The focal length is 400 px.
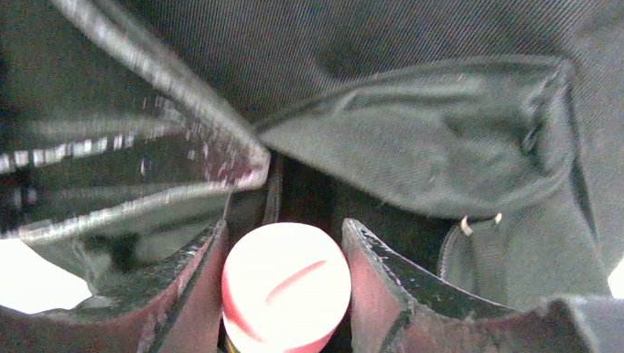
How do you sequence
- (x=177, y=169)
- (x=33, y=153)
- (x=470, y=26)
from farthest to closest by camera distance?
1. (x=470, y=26)
2. (x=177, y=169)
3. (x=33, y=153)

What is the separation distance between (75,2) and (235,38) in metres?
0.08

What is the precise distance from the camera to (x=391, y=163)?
14.1 centimetres

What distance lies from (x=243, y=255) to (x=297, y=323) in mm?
27

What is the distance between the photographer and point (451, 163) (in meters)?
0.14

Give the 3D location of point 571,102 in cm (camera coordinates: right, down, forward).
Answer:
(8.7, -2.5, 13.9)

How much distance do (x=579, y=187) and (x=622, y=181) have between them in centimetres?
2.7

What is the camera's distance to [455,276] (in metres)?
0.15

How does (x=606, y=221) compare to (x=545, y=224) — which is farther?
(x=606, y=221)

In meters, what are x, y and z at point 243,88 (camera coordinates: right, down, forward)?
(-0.029, -0.037, 0.167)

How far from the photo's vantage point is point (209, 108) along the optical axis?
0.11 metres

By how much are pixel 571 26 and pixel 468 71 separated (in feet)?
0.10

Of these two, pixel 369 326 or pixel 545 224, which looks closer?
pixel 369 326

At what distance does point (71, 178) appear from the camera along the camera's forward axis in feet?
0.34

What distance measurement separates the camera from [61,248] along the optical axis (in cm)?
17.2

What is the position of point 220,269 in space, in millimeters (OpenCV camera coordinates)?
(-29, 30, 124)

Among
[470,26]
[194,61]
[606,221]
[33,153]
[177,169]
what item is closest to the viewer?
[33,153]

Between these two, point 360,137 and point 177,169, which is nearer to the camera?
point 177,169

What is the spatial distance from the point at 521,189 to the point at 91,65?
13.8 centimetres

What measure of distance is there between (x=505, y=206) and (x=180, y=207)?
126 millimetres

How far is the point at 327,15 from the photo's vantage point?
0.15 meters

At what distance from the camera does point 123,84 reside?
3.84 inches

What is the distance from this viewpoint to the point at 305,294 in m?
0.12
